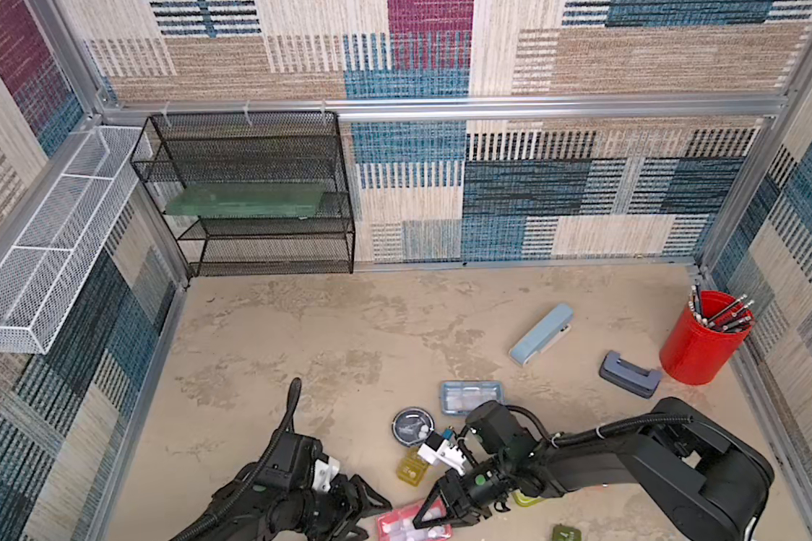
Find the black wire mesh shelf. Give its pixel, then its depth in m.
(243, 188), 1.087 m
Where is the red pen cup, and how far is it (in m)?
(711, 331), 0.917 m
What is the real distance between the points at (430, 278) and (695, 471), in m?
0.762
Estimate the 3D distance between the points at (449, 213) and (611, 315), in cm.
40.2
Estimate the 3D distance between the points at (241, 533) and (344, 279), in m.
0.706
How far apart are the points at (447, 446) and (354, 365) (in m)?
0.286
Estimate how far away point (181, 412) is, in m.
1.020
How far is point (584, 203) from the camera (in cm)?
116.2
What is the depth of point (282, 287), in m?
1.206
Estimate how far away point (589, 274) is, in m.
1.224
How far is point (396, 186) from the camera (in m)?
1.118
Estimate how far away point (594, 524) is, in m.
0.870
